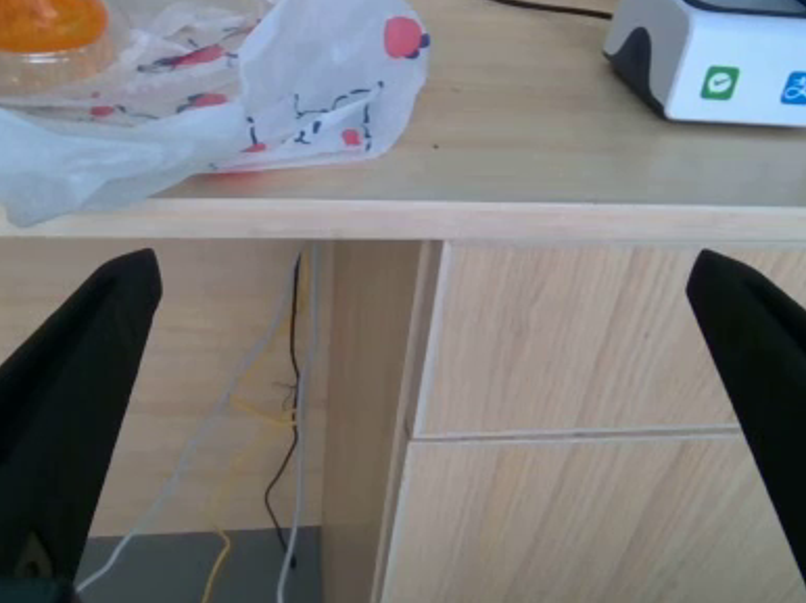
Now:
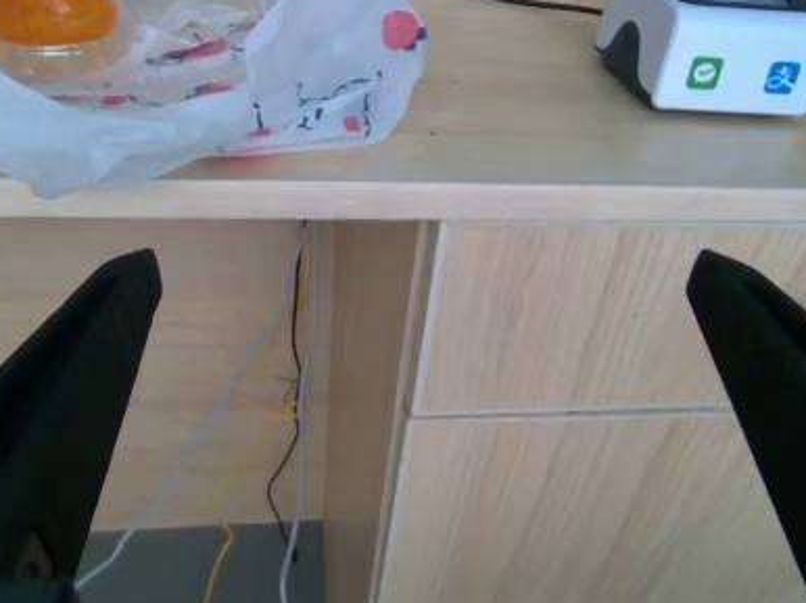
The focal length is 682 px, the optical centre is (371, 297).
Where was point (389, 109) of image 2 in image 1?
[391, 121]
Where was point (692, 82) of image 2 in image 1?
[706, 92]
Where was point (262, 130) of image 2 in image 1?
[256, 145]
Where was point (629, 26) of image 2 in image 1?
[640, 32]
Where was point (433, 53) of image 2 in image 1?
[436, 60]
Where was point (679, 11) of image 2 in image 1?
[694, 18]
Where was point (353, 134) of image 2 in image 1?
[353, 148]
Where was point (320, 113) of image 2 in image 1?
[318, 127]
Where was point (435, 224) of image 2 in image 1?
[438, 243]
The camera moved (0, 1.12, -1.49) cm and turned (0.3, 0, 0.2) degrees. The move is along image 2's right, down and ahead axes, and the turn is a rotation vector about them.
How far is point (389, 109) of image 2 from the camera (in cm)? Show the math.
Match in image 1: (391, 121)
Lens distortion: small
Without the rotation = (391, 121) rotated by (-0.3, 0, -0.2) degrees = (390, 125)
Parallax in y = 125 - 109 = 16 px
Pixels from centre = 125 - 297 = -172 px
Depth = (focal length × move down - pixels from centre × move ahead) / parallax = (682 × 1.12 - (-172) × (-1.49)) / 16 = (763.84 - 256.28) / 16 = 507.56 / 16 = 31.7 cm
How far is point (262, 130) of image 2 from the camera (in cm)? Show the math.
Match in image 1: (256, 145)
Lens distortion: small
Without the rotation = (256, 145) rotated by (-0.3, 0, -0.2) degrees = (256, 149)
Parallax in y = 149 - 130 = 19 px
Pixels from centre = 149 - 297 = -148 px
Depth = (focal length × move down - pixels from centre × move ahead) / parallax = (682 × 1.12 - (-148) × (-1.49)) / 19 = (763.84 - 220.52) / 19 = 543.32 / 19 = 28.6 cm
